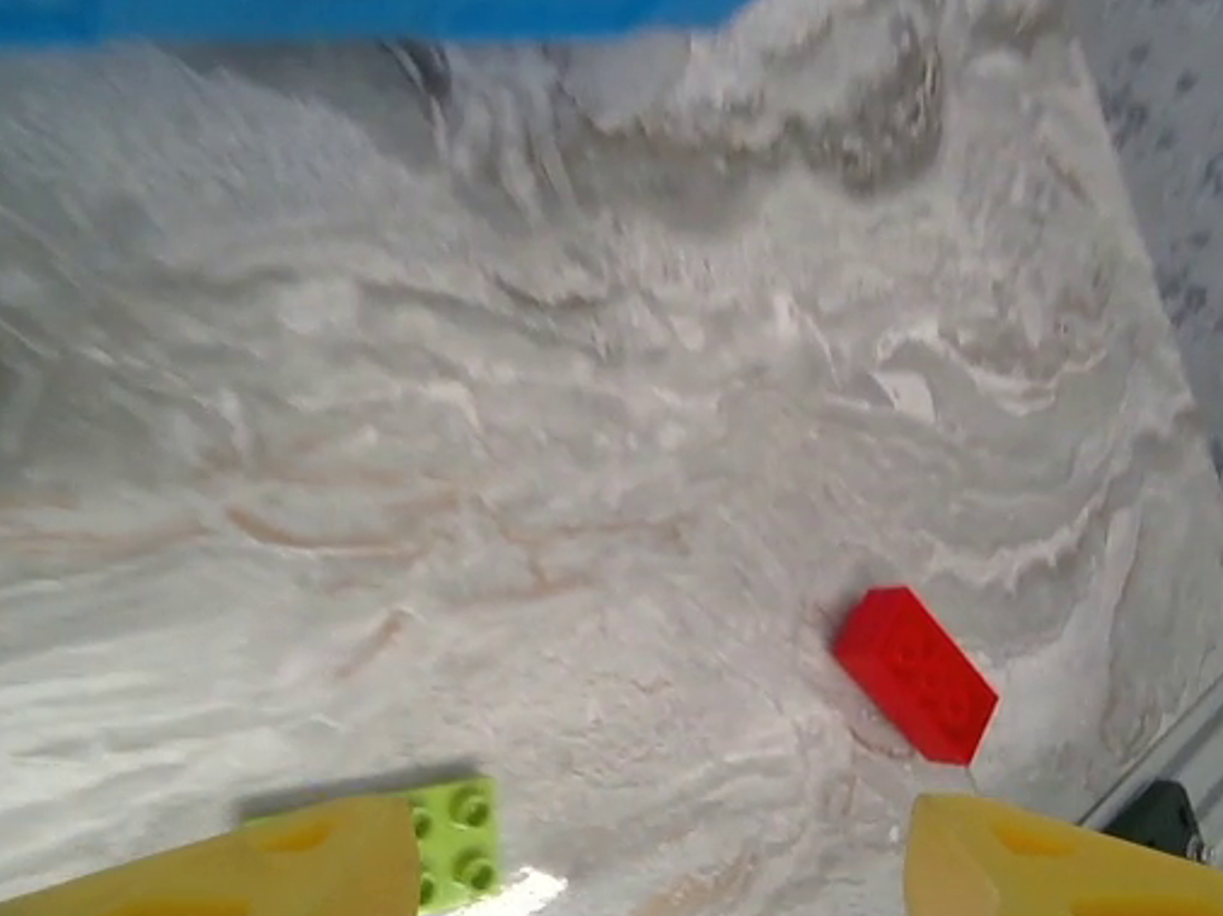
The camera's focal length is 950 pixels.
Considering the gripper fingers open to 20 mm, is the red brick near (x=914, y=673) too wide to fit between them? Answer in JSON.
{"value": true}
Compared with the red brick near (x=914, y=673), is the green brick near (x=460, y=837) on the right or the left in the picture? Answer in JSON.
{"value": "left"}
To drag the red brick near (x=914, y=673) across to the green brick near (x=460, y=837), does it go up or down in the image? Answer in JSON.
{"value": "down"}
